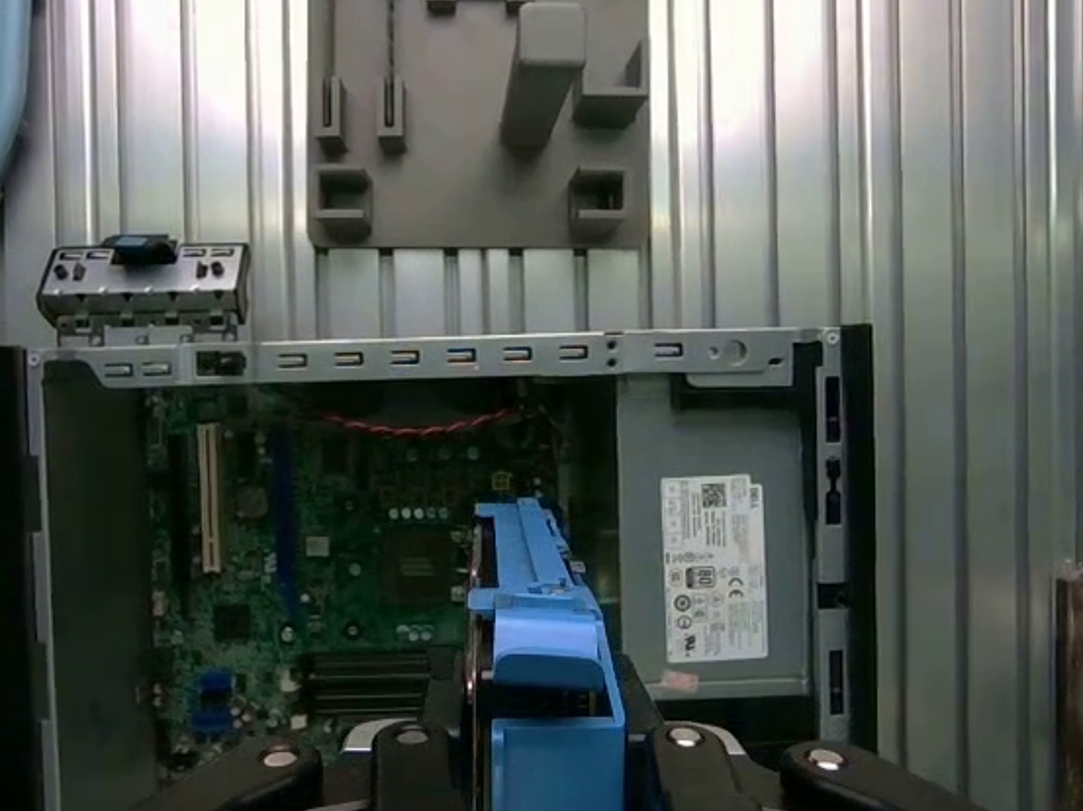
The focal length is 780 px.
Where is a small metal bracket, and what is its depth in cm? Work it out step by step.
Location: (130, 290)
Opposite edges: (40, 289), (245, 289)
Apparent span = 245 − 40 = 205 px
Real span ≈ 9.0 cm
Depth = focal length × real span / apparent span = 780 × 9.0 / 205 = 34.2 cm
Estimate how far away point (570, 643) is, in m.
0.124
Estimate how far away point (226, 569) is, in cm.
45.6
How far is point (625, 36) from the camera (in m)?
0.468
